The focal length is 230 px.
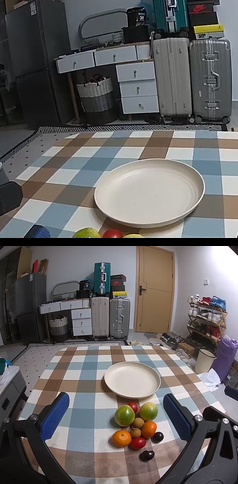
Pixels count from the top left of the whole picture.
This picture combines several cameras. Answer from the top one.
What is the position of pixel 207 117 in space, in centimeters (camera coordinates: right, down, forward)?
(89.4, -3.1, 220.4)

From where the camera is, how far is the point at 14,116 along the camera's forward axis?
297.7cm

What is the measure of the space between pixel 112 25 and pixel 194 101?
139.3 cm

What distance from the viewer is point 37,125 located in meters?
2.766

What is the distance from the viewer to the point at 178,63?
2152 millimetres

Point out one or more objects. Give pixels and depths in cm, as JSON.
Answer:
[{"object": "plate", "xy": [150, 192], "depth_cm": 39.7}]

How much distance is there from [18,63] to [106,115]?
1.299 metres

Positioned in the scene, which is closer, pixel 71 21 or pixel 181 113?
pixel 181 113

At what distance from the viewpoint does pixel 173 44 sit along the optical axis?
2.110 m

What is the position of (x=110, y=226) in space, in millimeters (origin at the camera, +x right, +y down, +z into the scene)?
(-15, 170, 332)

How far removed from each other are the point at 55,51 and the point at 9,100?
3.168 ft

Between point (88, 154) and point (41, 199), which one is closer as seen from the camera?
point (41, 199)

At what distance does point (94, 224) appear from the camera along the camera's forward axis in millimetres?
343

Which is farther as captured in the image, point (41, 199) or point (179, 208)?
point (41, 199)

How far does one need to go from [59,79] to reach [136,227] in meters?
2.530

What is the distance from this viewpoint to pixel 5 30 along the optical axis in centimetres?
260.6

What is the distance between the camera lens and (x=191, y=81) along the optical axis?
2175 mm

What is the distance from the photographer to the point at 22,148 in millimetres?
2315
